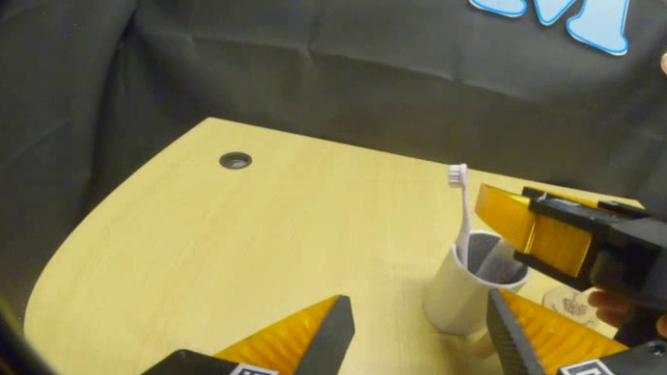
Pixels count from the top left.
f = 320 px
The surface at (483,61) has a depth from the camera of 0.513 m.
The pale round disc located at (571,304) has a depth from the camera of 0.294 m.
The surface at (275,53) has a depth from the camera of 0.606 m.
